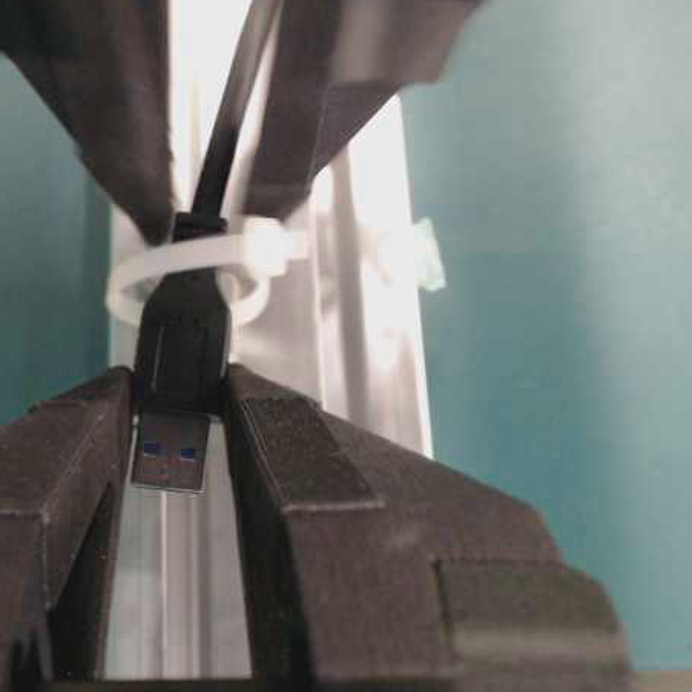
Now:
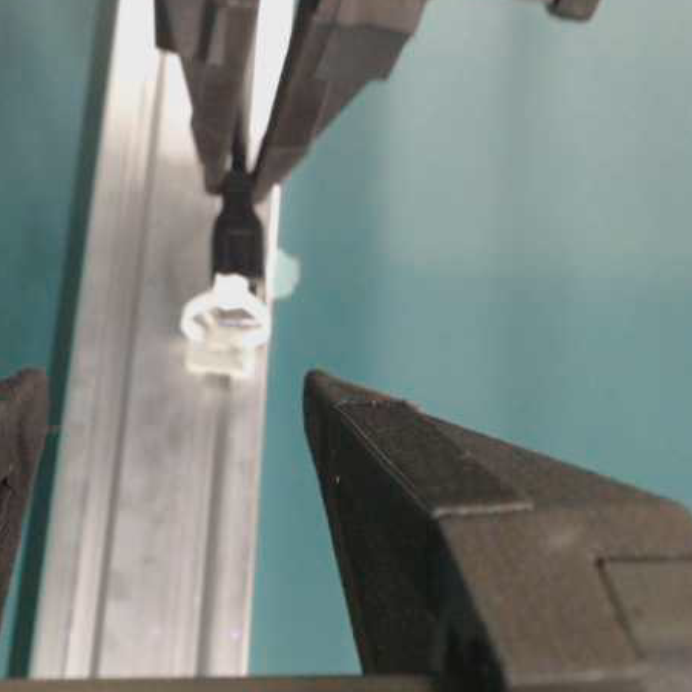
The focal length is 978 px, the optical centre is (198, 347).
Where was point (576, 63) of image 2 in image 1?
out of view
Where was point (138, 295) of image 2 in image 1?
out of view
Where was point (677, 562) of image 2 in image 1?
on the gripper
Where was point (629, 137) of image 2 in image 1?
out of view
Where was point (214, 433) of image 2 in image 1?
out of view
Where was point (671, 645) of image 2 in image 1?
on the gripper
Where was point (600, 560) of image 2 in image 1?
on the gripper
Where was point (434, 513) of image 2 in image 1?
on the gripper
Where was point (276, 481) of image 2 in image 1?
out of view
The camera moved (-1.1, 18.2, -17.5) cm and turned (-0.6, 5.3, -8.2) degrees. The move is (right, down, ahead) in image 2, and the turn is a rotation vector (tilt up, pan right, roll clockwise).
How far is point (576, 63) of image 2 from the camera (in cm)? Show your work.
Match in image 1: out of view, so can't triangulate
Depth by eye ≈ 36.8 cm
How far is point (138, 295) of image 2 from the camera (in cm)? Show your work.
Match in image 1: out of view, so can't triangulate
Depth by eye ≈ 31.3 cm
